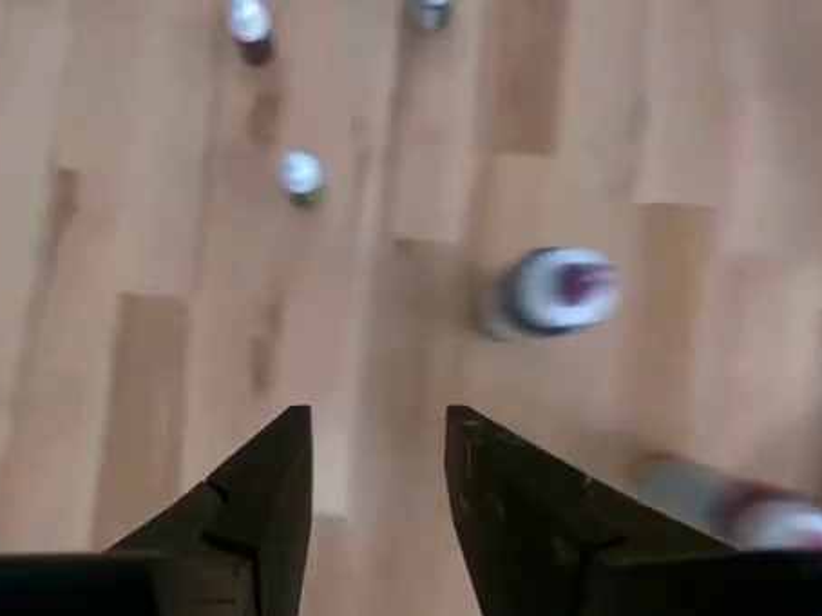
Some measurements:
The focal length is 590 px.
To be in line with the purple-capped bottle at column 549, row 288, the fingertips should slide 6.5 cm right.
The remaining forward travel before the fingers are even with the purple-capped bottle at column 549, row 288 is 9.8 cm.
